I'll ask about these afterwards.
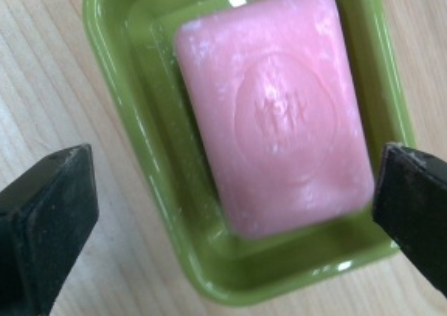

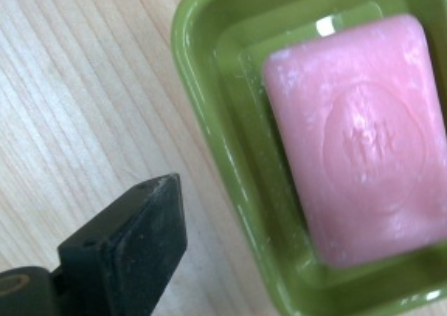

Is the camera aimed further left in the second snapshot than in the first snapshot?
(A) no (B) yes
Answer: (B) yes
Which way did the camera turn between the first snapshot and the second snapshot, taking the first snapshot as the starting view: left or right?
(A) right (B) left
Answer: (B) left
